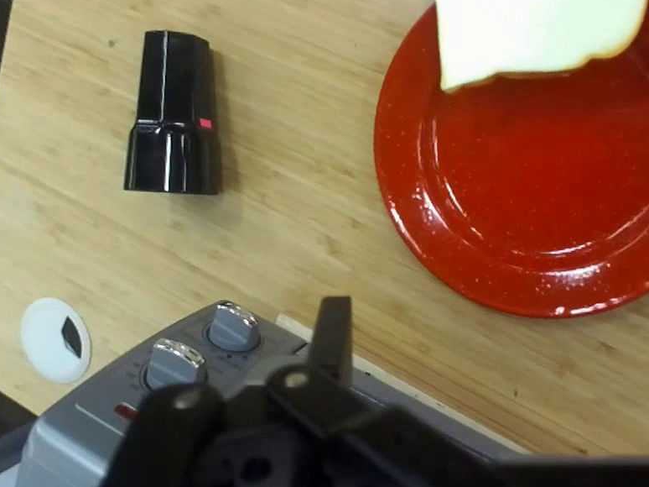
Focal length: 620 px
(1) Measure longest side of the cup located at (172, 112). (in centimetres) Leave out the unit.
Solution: 13.0
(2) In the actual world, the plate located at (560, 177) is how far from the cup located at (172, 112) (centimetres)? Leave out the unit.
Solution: 31.1
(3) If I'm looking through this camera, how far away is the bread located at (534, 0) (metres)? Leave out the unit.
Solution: 0.388
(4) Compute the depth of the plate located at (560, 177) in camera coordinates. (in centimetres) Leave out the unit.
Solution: 45.7
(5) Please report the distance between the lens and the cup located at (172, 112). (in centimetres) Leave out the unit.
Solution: 49.7
